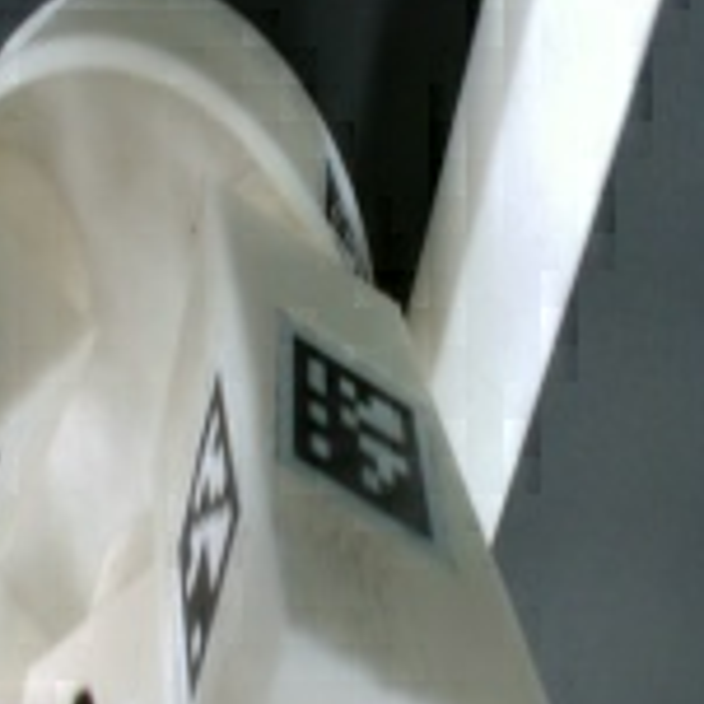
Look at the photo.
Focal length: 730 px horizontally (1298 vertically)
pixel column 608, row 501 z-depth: 18.5 centimetres
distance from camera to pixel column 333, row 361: 10.9 centimetres
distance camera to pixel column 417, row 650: 8.1 centimetres
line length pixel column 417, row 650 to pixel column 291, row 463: 2.0 centimetres
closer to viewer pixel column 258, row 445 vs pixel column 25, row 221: Pixel column 258, row 445
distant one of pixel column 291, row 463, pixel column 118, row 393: Pixel column 118, row 393
